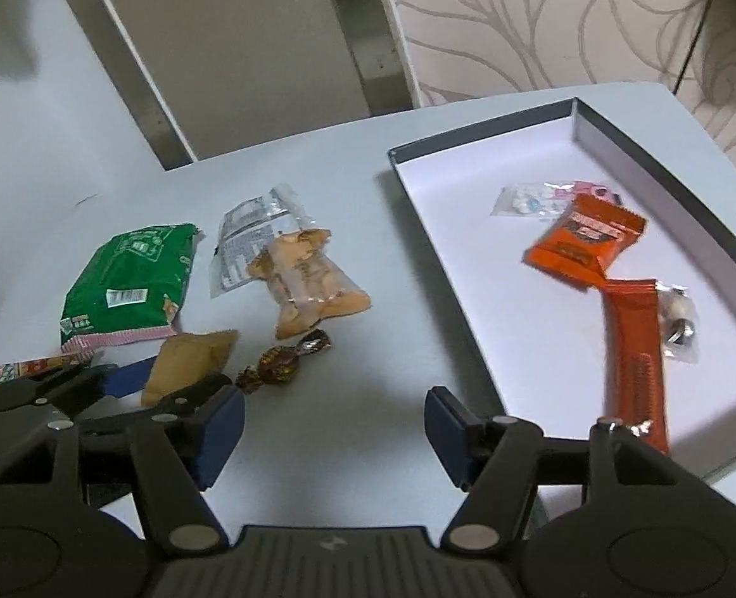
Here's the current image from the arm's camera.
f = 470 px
Query: Give me the depth of point (497, 186). Answer in inches.
Result: ~13.9 inches.
Query: Tell me the distance from the viewpoint to point (674, 378). Answer in inches.
Result: ~8.5 inches.
Query: Where in the image can you see the table?
Result: (336, 173)
